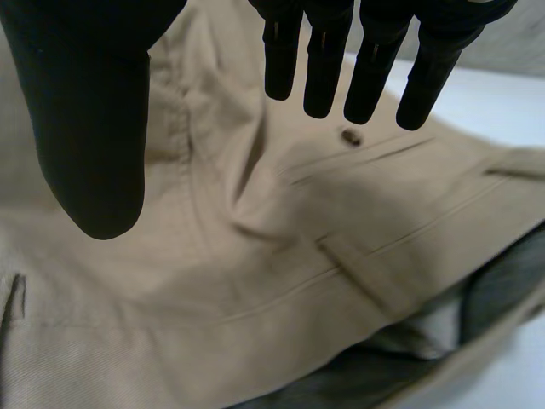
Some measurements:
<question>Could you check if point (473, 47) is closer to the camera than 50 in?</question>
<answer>yes</answer>
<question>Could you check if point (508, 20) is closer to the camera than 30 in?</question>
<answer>yes</answer>
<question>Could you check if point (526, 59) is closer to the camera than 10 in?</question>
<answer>no</answer>
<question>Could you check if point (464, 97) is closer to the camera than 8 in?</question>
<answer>no</answer>
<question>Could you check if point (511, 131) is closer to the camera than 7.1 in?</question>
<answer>no</answer>
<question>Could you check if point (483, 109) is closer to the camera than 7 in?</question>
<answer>no</answer>
